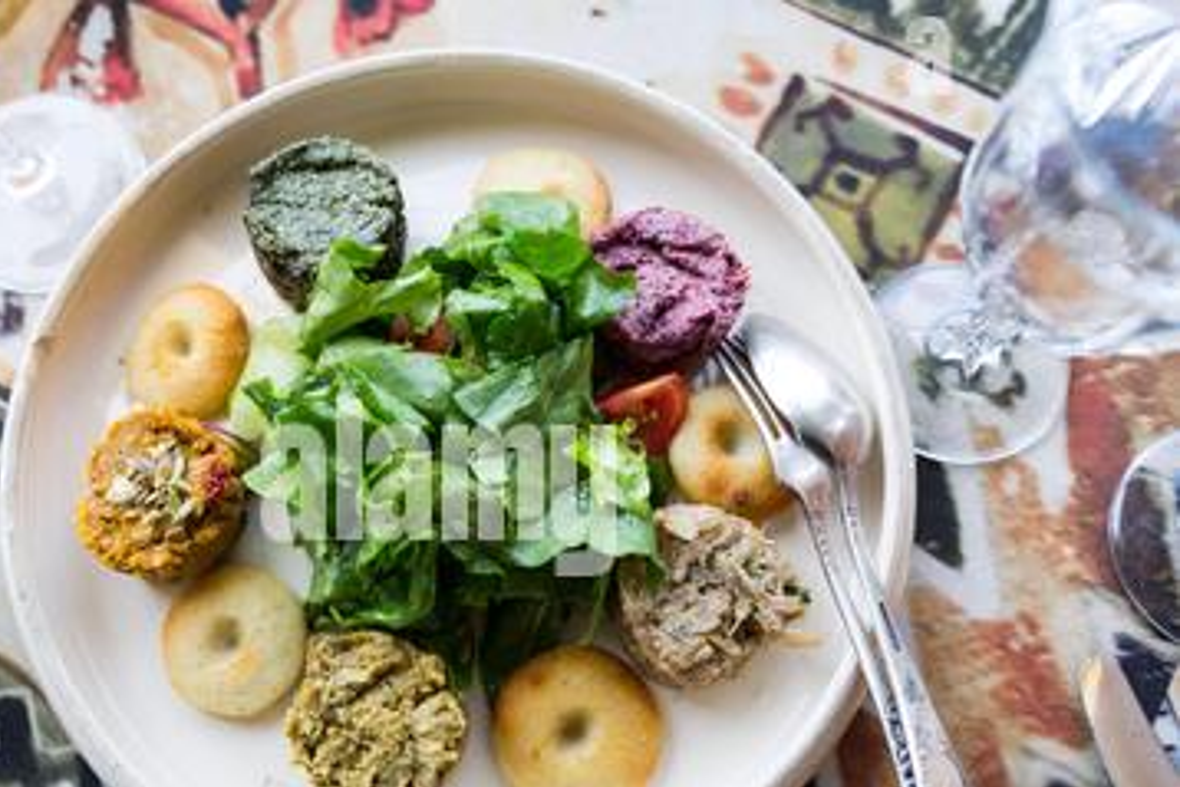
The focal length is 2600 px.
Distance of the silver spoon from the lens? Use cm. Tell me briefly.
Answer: Roughly 81.9 centimeters from the viewpoint.
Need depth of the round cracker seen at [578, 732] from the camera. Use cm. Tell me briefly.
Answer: 84.2 centimeters from the camera.
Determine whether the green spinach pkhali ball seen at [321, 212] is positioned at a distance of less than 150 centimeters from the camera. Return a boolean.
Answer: true
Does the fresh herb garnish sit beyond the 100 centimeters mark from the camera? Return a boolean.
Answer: false
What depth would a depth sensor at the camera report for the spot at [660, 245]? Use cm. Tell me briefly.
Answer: 84.7 centimeters from the camera.
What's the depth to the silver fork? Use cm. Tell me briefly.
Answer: Roughly 81.8 centimeters.
